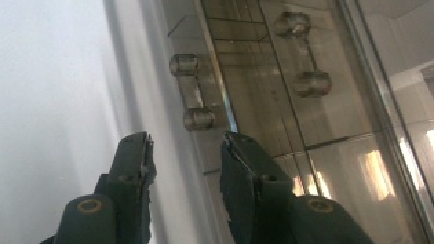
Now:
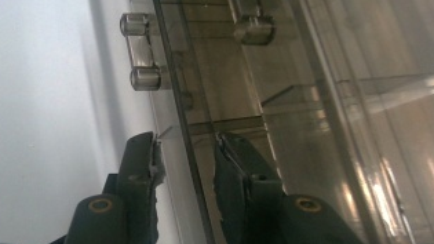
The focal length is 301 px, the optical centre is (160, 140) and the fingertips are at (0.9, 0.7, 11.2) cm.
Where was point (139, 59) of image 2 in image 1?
[193, 101]
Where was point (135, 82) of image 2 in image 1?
[191, 123]
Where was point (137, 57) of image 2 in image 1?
[190, 98]
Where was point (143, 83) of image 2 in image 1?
[198, 124]
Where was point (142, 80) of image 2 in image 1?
[197, 122]
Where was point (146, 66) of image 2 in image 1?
[199, 107]
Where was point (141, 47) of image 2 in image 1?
[192, 88]
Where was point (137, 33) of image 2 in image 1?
[188, 74]
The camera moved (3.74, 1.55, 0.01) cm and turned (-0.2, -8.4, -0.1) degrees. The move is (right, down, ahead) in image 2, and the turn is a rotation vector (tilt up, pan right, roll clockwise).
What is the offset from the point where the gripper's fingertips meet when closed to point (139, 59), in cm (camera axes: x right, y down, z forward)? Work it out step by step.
In image 1: (193, 101)
Lens distortion: small
Without the rotation = (193, 101) rotated by (0.2, 8.4, 0.1) degrees = (239, 99)
Shift in x = 239 − 139 = 100 px
Pixels from centre = 239 − 160 = 79 px
Depth = (focal length × move right − pixels from centre × move ahead) / shift = (301 × 3.74 − 79 × 0.01) / 100 = (1125.74 − 0.79) / 100 = 1124.95 / 100 = 11.2 cm
Right of the camera = (x − centre x) × depth / focal length = (139 − 160) × 11.2 / 301 = -0.8 cm
Down from the camera = (y − centre y) × depth / focal length = (59 − 140) × 11.2 / 301 = -3.0 cm
Offset = (right, down, depth) − fingertips = (-0.8, -3.0, 11.2) − (0.9, 0.7, 11.2) = (-1.7, -3.7, 0.0) cm
Would the fingertips close on that exact spot? no
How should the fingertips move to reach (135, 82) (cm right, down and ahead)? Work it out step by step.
In image 1: (191, 123)
Lens distortion: small
Without the rotation = (191, 123) rotated by (0.2, 8.4, 0.1) degrees = (237, 122)
Shift in x = 237 − 135 = 102 px
Pixels from centre = 237 − 160 = 77 px
Depth = (focal length × move right − pixels from centre × move ahead) / shift = (301 × 3.74 − 77 × 0.01) / 102 = (1125.74 − 0.77) / 102 = 1124.97 / 102 = 11.0 cm
Right of the camera = (x − centre x) × depth / focal length = (135 − 160) × 11.0 / 301 = -0.9 cm
Down from the camera = (y − centre y) × depth / focal length = (82 − 140) × 11.0 / 301 = -2.1 cm
Offset = (right, down, depth) − fingertips = (-0.9, -2.1, 11.0) − (0.9, 0.7, 11.2) = (-1.8, -2.8, -0.2) cm
Would the fingertips close on that exact spot? no
